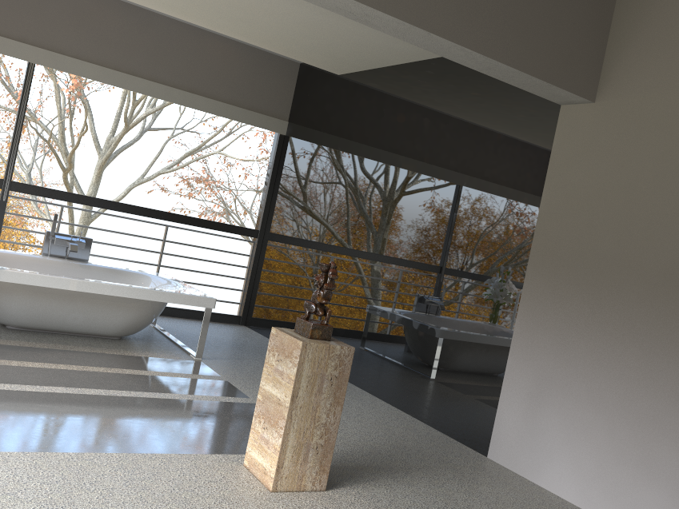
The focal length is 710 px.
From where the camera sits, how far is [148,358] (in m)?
5.41

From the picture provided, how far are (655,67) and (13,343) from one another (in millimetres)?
4527

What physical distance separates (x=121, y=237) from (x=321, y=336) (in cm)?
597

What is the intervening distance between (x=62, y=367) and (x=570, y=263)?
327 centimetres

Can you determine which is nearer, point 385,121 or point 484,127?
point 484,127

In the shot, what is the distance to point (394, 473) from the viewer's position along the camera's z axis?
386cm

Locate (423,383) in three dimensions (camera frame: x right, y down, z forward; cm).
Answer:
(62, 95, 521)

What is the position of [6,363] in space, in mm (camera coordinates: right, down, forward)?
(-2063, 679, 4469)

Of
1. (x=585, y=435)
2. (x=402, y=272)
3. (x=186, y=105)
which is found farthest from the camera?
(x=186, y=105)

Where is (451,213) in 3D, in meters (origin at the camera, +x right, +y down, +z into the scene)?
(0.83, -0.30, 5.25)

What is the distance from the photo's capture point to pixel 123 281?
21.1 ft

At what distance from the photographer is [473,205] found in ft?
16.6

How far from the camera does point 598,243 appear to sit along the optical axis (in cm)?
408

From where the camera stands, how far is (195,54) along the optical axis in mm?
7297

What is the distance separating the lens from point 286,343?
334 centimetres

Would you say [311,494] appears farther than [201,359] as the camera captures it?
No

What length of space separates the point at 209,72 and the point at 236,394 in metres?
3.87

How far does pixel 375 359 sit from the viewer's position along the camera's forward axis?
18.9 ft

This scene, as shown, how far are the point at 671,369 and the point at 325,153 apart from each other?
167 inches

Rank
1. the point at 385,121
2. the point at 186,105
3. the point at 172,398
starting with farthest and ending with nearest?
the point at 186,105 → the point at 385,121 → the point at 172,398

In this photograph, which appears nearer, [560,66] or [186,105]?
[560,66]

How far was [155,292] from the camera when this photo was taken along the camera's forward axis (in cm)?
548

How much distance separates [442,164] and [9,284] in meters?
3.31
